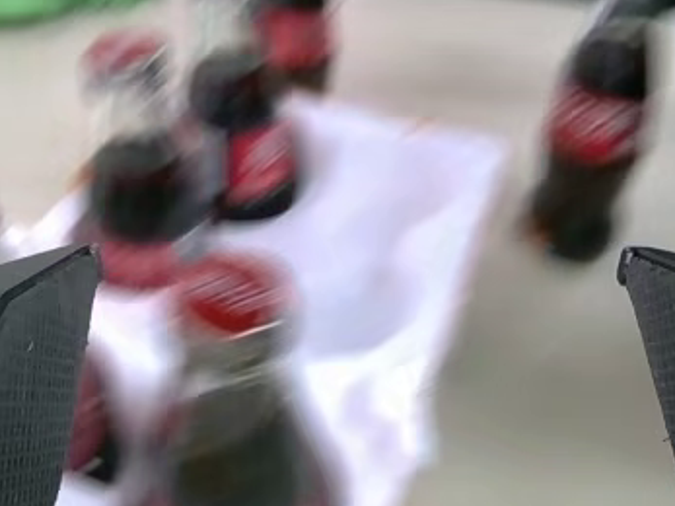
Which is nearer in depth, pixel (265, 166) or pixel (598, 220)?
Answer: pixel (265, 166)
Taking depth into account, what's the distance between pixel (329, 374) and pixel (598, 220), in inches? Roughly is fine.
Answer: 9
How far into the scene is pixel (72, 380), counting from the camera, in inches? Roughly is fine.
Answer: 4
